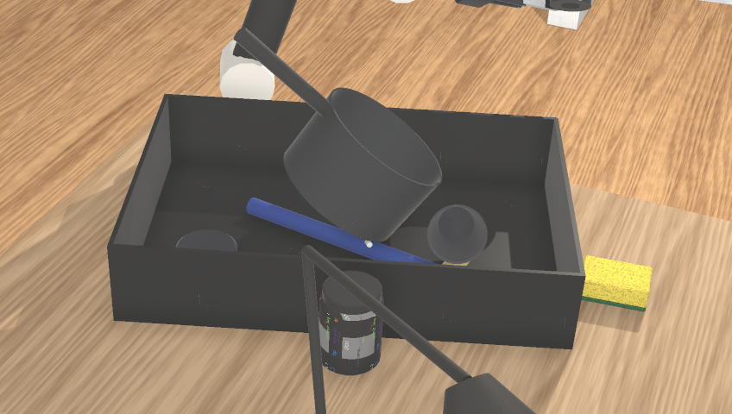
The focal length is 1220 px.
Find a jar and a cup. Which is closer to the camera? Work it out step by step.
Jar: at (350, 327), depth ≈ 147.9 cm
Cup: at (457, 234), depth ≈ 173.8 cm
Comparison: 147.9 < 173.8
Closer: jar
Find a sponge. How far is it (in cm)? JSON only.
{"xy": [616, 283], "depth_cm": 165.7}
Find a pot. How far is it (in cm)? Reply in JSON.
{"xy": [345, 163], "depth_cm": 164.2}
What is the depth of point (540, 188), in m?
1.91
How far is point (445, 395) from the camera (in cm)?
101.8
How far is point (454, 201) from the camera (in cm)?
186.5
